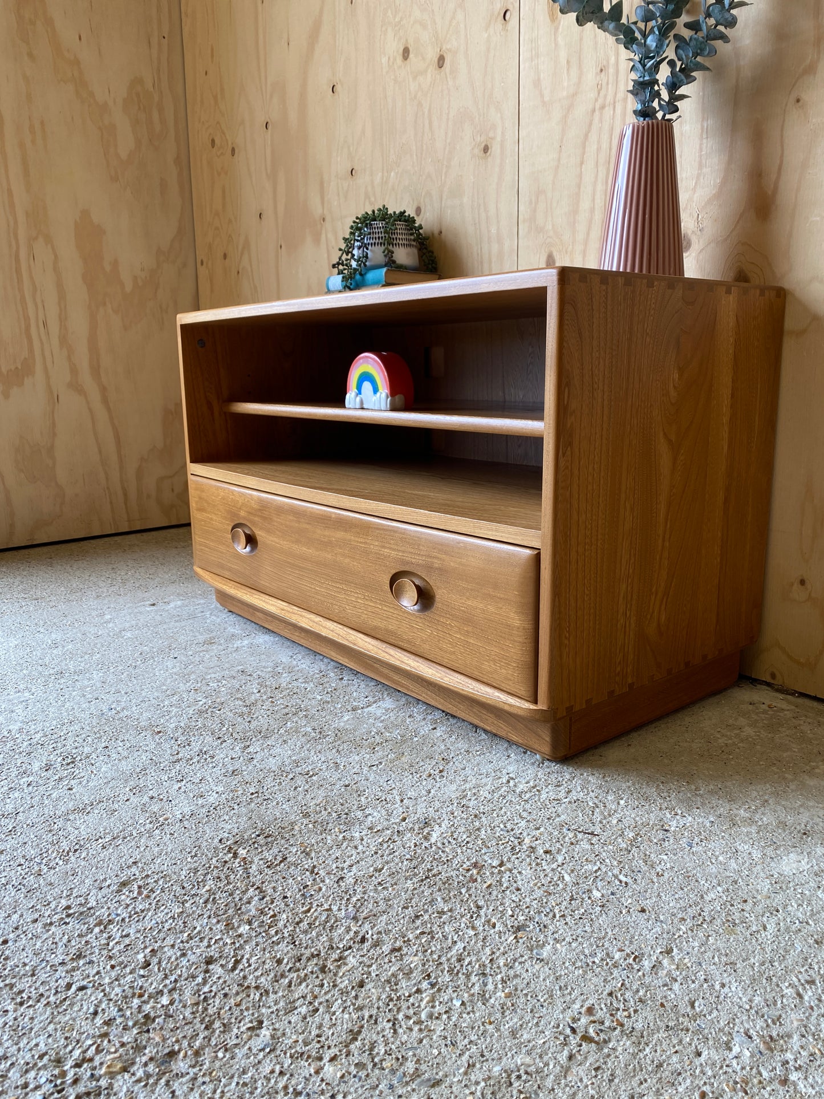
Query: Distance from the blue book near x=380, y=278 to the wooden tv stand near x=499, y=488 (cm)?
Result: Somewhere around 50.0 cm.
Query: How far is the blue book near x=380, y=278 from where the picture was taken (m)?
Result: 1.973 m.
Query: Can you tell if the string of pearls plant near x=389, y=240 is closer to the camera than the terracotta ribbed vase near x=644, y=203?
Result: no
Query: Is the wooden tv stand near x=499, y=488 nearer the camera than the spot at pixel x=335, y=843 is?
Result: no
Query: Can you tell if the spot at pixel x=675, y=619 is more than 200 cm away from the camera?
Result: no
